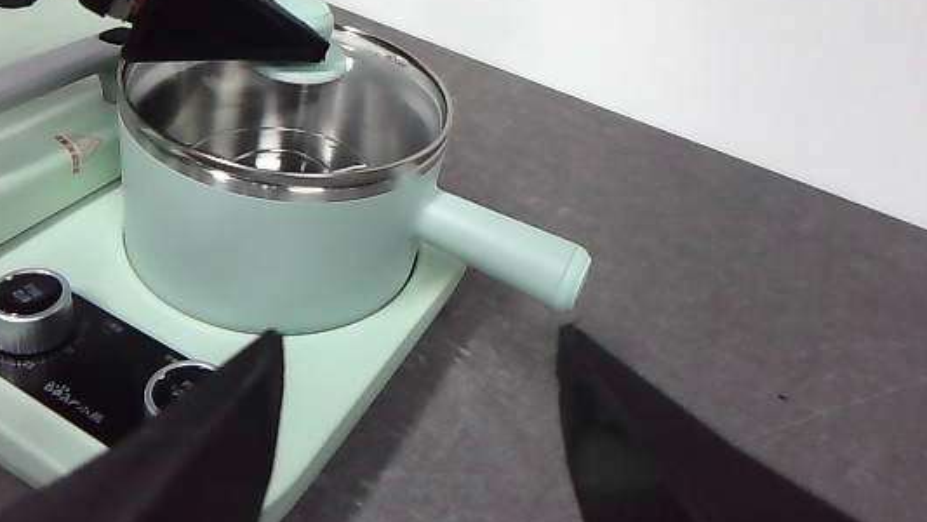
[INFO] the mint-green steamer seen at (265, 246) L-R distance from jaws: left 7 cm
[INFO] fingers to the mint-green steamer seen at (265, 246) forward along the gripper's axis: 19 cm
